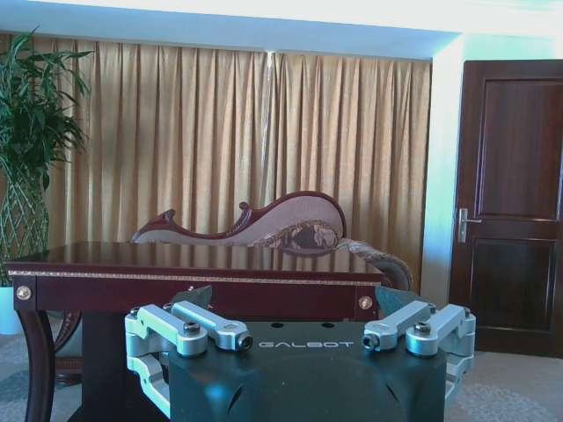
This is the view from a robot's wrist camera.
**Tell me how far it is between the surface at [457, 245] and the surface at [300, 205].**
It comes to 1.16m.

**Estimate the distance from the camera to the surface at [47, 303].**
Depth: 1.07m.

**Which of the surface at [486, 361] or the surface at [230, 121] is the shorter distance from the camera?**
the surface at [486, 361]

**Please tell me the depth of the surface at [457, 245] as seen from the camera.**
Close to 2.41m.

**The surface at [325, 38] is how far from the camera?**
Depth: 2.65m.

